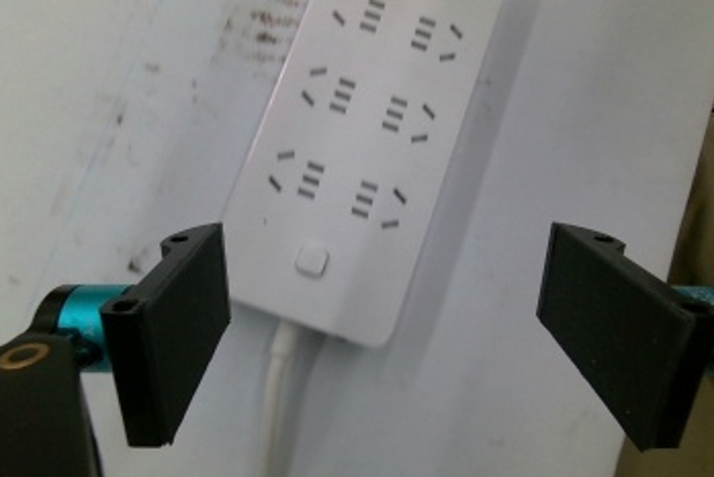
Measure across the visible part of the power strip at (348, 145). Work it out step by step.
True size ≈ 8.4 cm
Edges: (265, 118), (442, 177)
Size in pixels = sqrt((442 - 265)^2 + (177 - 118)^2) = 187 px
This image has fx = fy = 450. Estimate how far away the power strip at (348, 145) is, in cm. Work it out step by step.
Depth = focal length * true size / size in pixels = 450 * 8.4 / 187 = 20.2 cm
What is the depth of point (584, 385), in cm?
22.2
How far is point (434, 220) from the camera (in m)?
0.227
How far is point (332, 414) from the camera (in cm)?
21.4
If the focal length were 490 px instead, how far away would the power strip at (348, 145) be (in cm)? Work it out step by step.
Depth = focal length * true size / size in pixels = 490 * 8.4 / 187 = 22.0 cm
